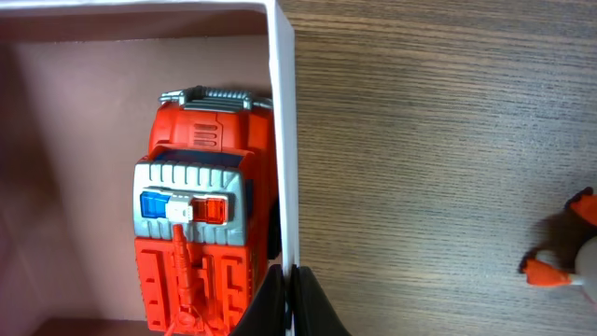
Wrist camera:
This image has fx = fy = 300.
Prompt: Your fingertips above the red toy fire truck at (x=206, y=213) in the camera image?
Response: No.

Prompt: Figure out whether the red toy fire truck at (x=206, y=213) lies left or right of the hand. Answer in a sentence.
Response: For alignment with the red toy fire truck at (x=206, y=213), the direction of travel is left.

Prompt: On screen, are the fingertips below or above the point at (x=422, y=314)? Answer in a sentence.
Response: In the photo, the fingertips are above the point at (x=422, y=314).

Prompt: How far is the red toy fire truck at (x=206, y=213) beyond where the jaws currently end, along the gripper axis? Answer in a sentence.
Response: The red toy fire truck at (x=206, y=213) lies ahead of the gripper tips, along the gripper axis, by 0.8 in.

